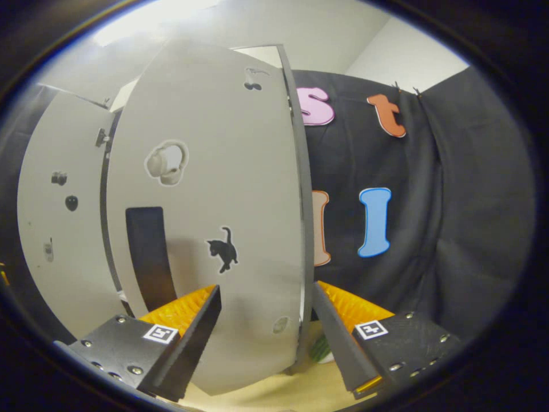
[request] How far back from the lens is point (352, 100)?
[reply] 647 millimetres.
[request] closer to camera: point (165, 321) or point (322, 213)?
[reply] Point (165, 321).
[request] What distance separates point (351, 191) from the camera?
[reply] 655 millimetres.
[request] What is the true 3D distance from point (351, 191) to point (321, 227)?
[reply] 193 millimetres.
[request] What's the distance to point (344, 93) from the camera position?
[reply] 647 millimetres.
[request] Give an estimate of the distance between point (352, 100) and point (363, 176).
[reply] 408 millimetres.
